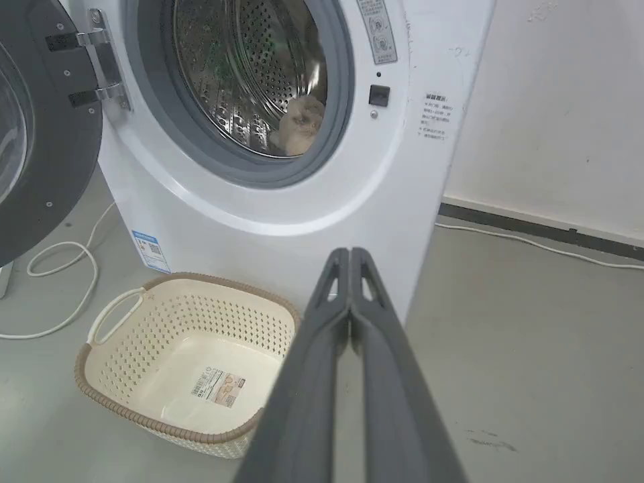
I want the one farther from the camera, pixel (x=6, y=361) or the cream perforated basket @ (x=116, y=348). pixel (x=6, y=361)
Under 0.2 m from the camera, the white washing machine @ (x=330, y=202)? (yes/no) No
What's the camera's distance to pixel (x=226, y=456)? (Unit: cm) 48.8
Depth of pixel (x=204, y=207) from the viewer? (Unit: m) 0.593
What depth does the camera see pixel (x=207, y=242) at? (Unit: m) 0.639
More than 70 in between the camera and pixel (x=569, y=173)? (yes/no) No
